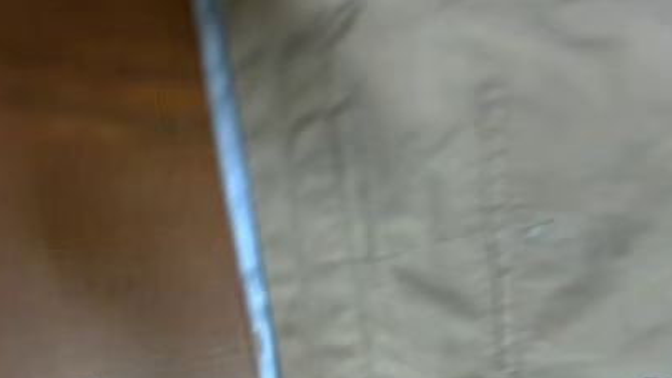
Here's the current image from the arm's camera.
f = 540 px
the point at (275, 363) depth value: 0.22 m.
the point at (361, 230) depth (from camera): 0.23 m.
d(the point at (137, 313), the point at (361, 230)): 0.09 m.
straight-line distance the point at (395, 250) to the point at (501, 44): 0.11 m.
lens-to-point at (135, 152) distance: 0.21 m.
